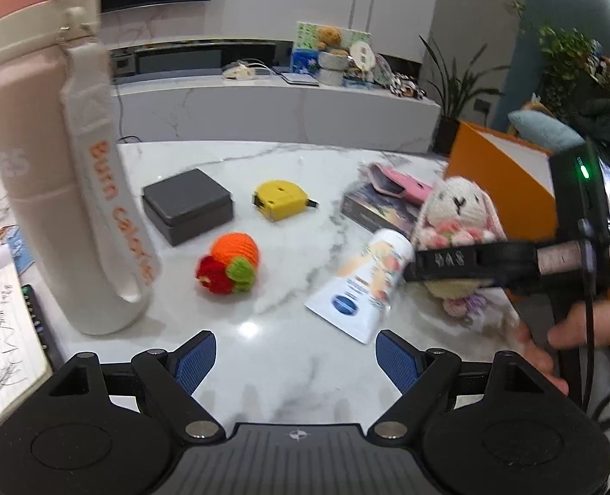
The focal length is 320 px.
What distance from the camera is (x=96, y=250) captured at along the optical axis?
153mm

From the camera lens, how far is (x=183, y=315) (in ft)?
0.740

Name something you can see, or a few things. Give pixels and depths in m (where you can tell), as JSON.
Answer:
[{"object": "yellow tape measure", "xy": [282, 200], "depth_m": 0.326}, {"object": "lotion tube", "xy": [361, 281], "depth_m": 0.270}, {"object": "tall pink water bottle", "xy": [60, 165]}, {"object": "crocheted orange fruit", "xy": [232, 264], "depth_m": 0.224}, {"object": "dark grey box", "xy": [187, 204], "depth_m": 0.279}]

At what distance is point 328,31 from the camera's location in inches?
48.16

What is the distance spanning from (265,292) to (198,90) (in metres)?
1.139

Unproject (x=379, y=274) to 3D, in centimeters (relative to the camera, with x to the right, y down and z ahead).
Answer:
(6.4, 2.3, 27.0)

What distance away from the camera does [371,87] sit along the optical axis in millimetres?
1388

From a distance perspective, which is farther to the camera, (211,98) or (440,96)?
(440,96)

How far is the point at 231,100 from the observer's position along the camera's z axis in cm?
117.5

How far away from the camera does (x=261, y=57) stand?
1.322 metres

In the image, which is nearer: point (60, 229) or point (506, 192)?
point (60, 229)

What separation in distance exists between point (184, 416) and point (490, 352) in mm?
258

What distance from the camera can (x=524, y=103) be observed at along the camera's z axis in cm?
170.6

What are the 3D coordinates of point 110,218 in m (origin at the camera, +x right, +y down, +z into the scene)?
(-0.099, -0.016, 0.142)

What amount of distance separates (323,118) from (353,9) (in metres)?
0.611

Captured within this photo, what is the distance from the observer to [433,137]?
159.0cm

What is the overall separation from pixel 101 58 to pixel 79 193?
0.068 m

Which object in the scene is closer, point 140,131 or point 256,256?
point 256,256
